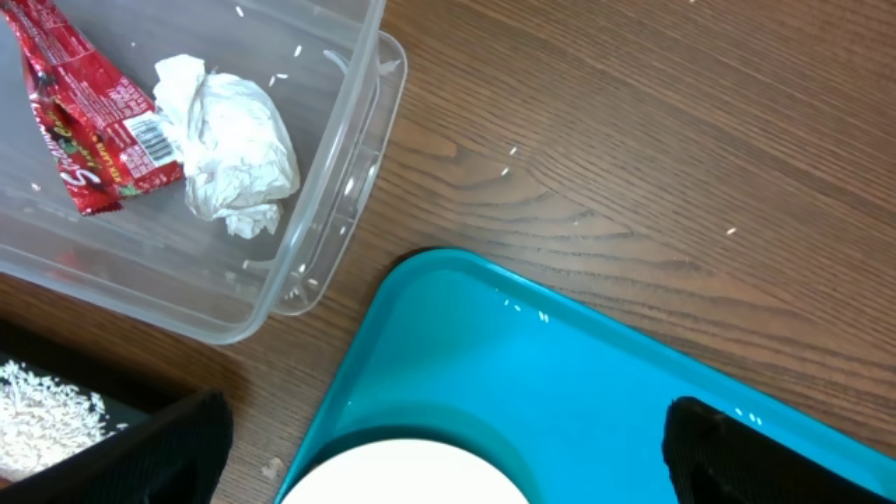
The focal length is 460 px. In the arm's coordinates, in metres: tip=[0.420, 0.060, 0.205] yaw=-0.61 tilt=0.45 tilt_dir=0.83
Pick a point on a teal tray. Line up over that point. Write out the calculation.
Teal tray: at (490, 368)
Going straight down, the gripper lands at: (428, 300)
Error right in the image ≈ 0.042 m
Error up in the image ≈ -0.046 m
Image right, in the arm's axes = (cos(yaw), sin(yaw)) = (cos(-0.61), sin(-0.61)) = (0.820, -0.573)
Image up, in the arm's axes = (-sin(yaw), cos(yaw)) = (0.573, 0.820)
Move = error right × image right + error up × image up = 0.042 × (0.820, -0.573) + (-0.046) × (0.573, 0.820) = (0.008, -0.062) m
Target = tip + move = (0.420, 0.060) + (0.008, -0.062) = (0.428, -0.002) m
Distance to move = √(0.008² + (-0.062)²) = 0.063 m
Lined up before the move (within 0.02 m)? 0.063 ≥ 0.02, so no
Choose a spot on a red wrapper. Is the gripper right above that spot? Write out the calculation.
Red wrapper: at (109, 147)
Going straight down, the gripper lands at: (428, 300)
Error right in the image ≈ -0.168 m
Error up in the image ≈ 0.085 m
Image right, in the arm's axes = (cos(yaw), sin(yaw)) = (cos(-0.61), sin(-0.61)) = (0.820, -0.573)
Image up, in the arm's axes = (-sin(yaw), cos(yaw)) = (0.573, 0.820)
Move = error right × image right + error up × image up = -0.168 × (0.820, -0.573) + 0.085 × (0.573, 0.820) = (-0.089, 0.166) m
Target = tip + move = (0.420, 0.060) + (-0.089, 0.166) = (0.331, 0.226) m
Distance to move = √((-0.089)² + 0.166²) = 0.188 m
Lined up (within 0.02 m)? 0.188 ≥ 0.02, so no
